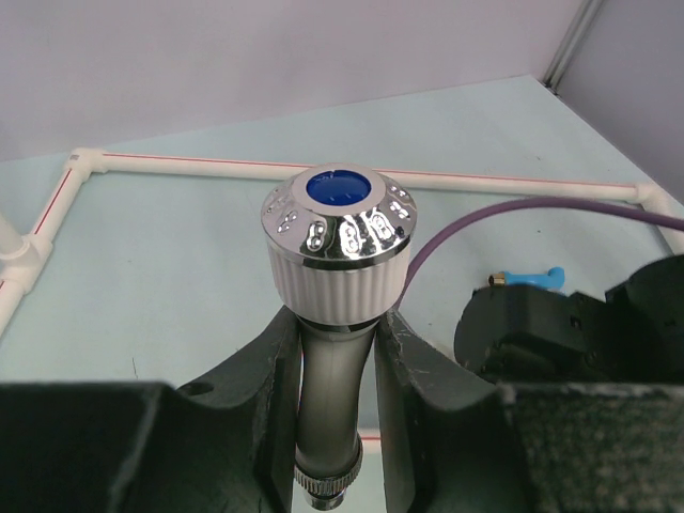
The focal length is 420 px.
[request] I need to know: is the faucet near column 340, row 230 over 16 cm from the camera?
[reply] no
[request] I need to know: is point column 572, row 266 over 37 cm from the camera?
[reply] yes
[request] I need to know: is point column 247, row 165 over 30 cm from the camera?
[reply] yes
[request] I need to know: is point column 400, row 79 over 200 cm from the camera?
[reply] no
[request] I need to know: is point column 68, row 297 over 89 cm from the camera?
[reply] no
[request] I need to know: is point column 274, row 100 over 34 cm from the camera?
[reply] yes
